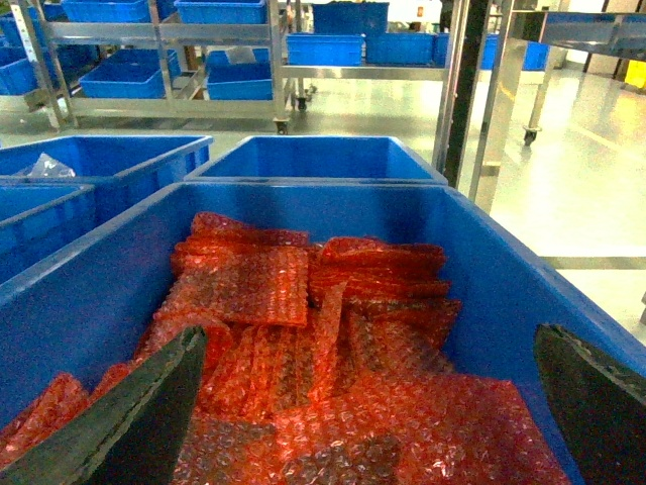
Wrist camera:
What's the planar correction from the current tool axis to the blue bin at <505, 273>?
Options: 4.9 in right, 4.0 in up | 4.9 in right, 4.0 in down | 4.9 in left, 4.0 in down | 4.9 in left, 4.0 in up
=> 4.9 in right, 4.0 in down
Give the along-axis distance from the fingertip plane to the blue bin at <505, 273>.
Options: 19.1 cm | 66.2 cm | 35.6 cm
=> 19.1 cm
